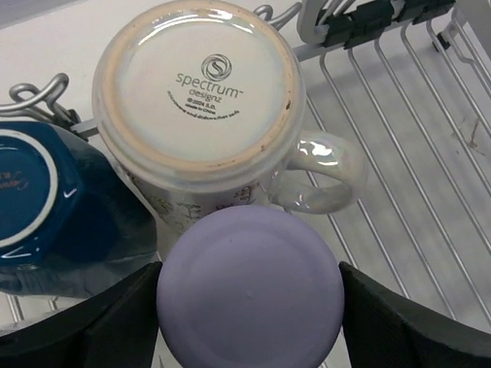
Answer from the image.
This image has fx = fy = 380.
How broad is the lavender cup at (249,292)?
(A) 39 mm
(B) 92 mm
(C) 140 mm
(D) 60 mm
(D)
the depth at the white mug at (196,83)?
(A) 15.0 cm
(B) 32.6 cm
(A)
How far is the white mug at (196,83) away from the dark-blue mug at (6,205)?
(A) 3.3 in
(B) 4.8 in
(A)
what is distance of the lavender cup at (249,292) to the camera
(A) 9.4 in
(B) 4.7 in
(B)
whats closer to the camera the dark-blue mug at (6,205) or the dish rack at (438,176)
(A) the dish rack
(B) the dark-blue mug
(B)
